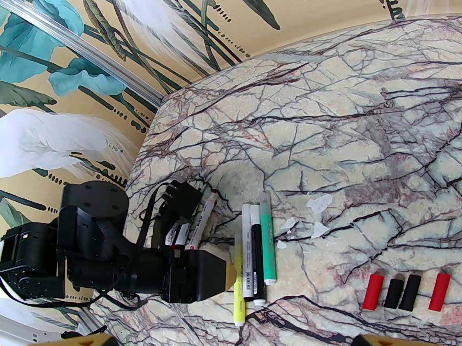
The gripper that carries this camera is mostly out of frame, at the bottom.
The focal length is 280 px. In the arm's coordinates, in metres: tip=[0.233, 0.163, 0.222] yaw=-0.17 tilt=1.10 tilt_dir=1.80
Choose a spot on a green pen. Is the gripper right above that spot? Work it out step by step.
Green pen: at (268, 233)
Going straight down, the gripper lands at: (368, 322)
Error right in the image ≈ -0.119 m
Error up in the image ≈ 0.133 m
Image right, in the arm's axes = (cos(yaw), sin(yaw)) = (cos(-0.17), sin(-0.17)) = (0.986, -0.169)
Image up, in the arm's axes = (-sin(yaw), cos(yaw)) = (0.169, 0.986)
Move = error right · image right + error up · image up = -0.119 · (0.986, -0.169) + 0.133 · (0.169, 0.986) = (-0.095, 0.151) m
New position = tip + move = (0.233, 0.163) + (-0.095, 0.151) = (0.138, 0.314) m
Distance to move = √((-0.095)² + 0.151²) = 0.178 m
Lined up (within 0.02 m)? 0.178 ≥ 0.02, so no
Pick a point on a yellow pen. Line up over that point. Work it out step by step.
Yellow pen: at (238, 243)
Going straight down, the gripper lands at: (368, 322)
Error right in the image ≈ -0.177 m
Error up in the image ≈ 0.134 m
Image right, in the arm's axes = (cos(yaw), sin(yaw)) = (cos(-0.17), sin(-0.17)) = (0.986, -0.169)
Image up, in the arm's axes = (-sin(yaw), cos(yaw)) = (0.169, 0.986)
Move = error right · image right + error up · image up = -0.177 · (0.986, -0.169) + 0.134 · (0.169, 0.986) = (-0.152, 0.162) m
New position = tip + move = (0.233, 0.163) + (-0.152, 0.162) = (0.081, 0.325) m
Distance to move = √((-0.152)² + 0.162²) = 0.222 m
Lined up already (within 0.02 m)? 0.222 ≥ 0.02, so no
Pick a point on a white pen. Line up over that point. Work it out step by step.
White pen: at (245, 209)
Going straight down, the gripper lands at: (368, 322)
Error right in the image ≈ -0.154 m
Error up in the image ≈ 0.177 m
Image right, in the arm's axes = (cos(yaw), sin(yaw)) = (cos(-0.17), sin(-0.17)) = (0.986, -0.169)
Image up, in the arm's axes = (-sin(yaw), cos(yaw)) = (0.169, 0.986)
Move = error right · image right + error up · image up = -0.154 · (0.986, -0.169) + 0.177 · (0.169, 0.986) = (-0.122, 0.201) m
New position = tip + move = (0.233, 0.163) + (-0.122, 0.201) = (0.111, 0.364) m
Distance to move = √((-0.122)² + 0.201²) = 0.235 m
Lined up already (within 0.02 m)? 0.235 ≥ 0.02, so no
